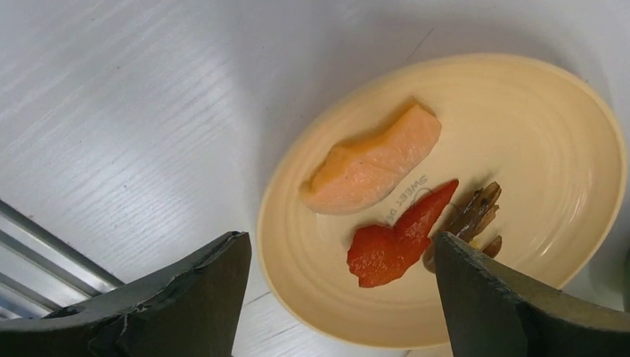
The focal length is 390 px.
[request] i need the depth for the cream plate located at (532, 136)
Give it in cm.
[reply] The cream plate located at (532, 136) sits about 19.9 cm away.
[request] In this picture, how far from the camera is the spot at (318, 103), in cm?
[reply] The spot at (318, 103) sits about 19.3 cm away.
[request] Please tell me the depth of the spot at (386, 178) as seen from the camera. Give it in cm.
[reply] 20.1 cm from the camera.
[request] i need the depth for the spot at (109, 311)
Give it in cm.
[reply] Looks like 7.5 cm.
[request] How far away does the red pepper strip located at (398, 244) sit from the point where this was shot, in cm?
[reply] Somewhere near 22.8 cm.
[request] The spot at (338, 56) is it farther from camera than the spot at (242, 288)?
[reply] yes
